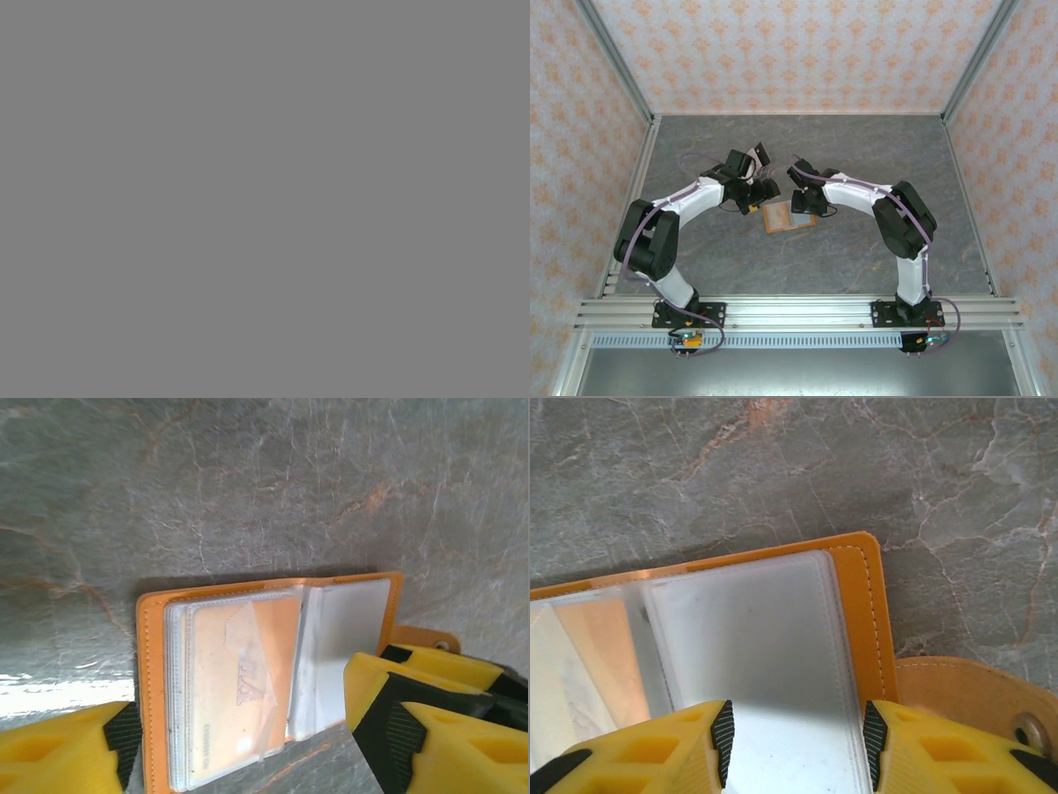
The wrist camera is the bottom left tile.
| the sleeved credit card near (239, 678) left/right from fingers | left: 0.5in |
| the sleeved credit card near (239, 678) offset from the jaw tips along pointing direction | 2.0in |
